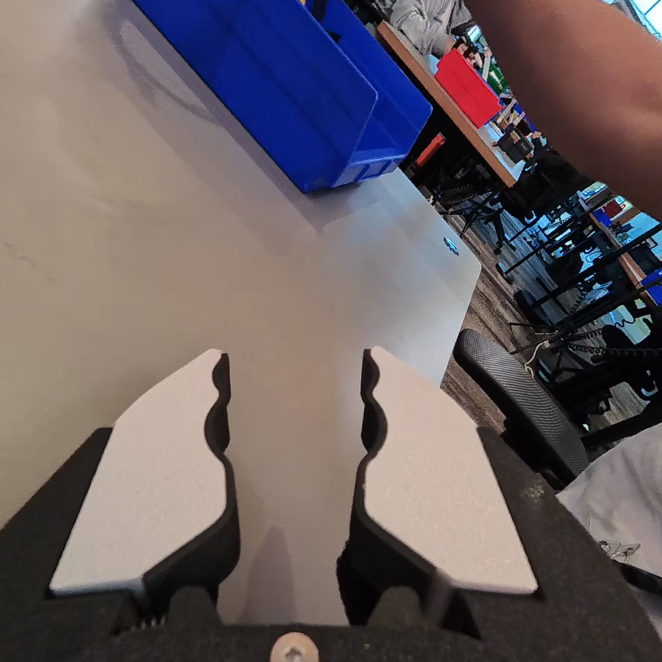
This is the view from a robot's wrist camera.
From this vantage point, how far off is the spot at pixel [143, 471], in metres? 0.074 metres
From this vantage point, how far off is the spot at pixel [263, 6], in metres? 0.331 metres
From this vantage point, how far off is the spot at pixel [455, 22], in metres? 1.994 metres
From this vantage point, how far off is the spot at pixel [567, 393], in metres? 2.882 metres
